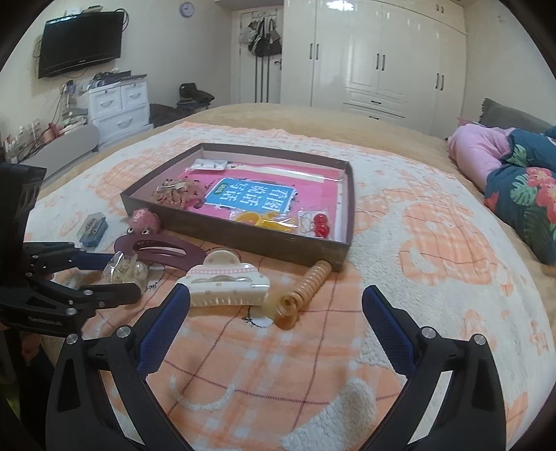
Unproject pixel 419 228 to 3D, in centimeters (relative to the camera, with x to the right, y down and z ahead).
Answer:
(20.9, 0.0, 26.0)

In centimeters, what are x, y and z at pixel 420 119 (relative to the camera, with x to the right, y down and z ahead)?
(177.6, -133.9, 192.6)

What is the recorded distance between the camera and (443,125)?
1821 millimetres

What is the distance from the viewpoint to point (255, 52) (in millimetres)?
2369

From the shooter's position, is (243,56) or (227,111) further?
(243,56)

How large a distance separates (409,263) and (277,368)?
7.09 inches

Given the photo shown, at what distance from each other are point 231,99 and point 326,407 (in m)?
3.75

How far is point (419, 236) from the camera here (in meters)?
0.24

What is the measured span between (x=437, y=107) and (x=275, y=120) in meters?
2.40

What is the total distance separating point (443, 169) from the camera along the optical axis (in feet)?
1.81

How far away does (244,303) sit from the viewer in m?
0.16

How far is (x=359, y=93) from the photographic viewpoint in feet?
6.68

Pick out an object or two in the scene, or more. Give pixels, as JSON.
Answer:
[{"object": "orange coil tie", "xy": [302, 288]}]

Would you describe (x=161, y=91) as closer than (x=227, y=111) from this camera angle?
No

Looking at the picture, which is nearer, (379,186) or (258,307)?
(258,307)

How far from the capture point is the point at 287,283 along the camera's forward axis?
18.8 centimetres

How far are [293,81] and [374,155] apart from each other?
2.33 meters

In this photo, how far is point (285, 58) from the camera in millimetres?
2010
